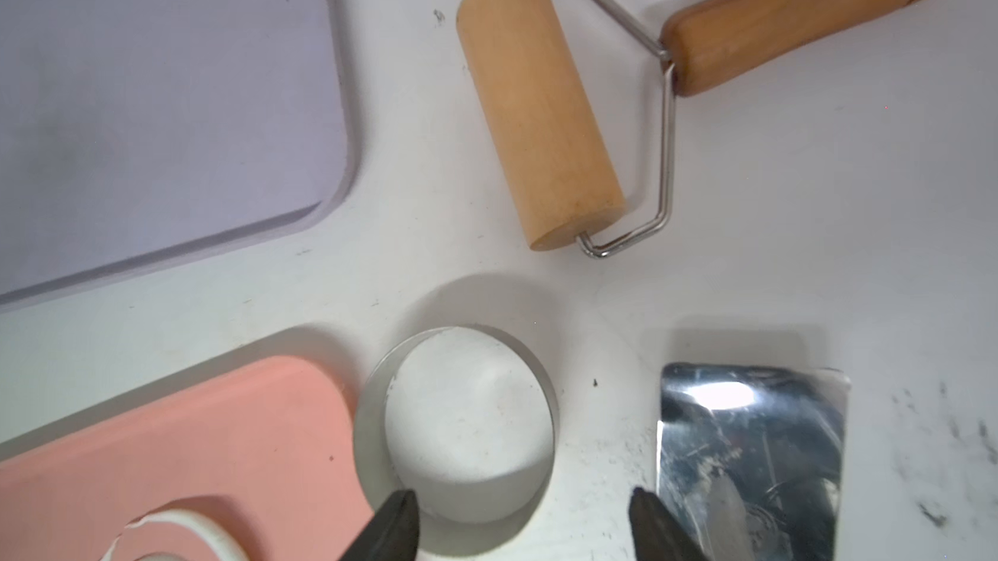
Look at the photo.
- fingertip approach offset of the purple tray seen at (129, 87): 18 cm
- Hand cam up/down from the tool axis for the wooden roller seen at (541, 105): up
- the spatula blade seen at (755, 455) offset from the jaw tips along pointing direction: 4 cm
- jaw tips to the wooden roller seen at (541, 105) forward along the gripper's pointing direction: 9 cm
- the purple tray seen at (129, 87) vertical offset from gripper line, tool frame: up: 8 cm
- lateral correction for the spatula blade seen at (755, 455): right
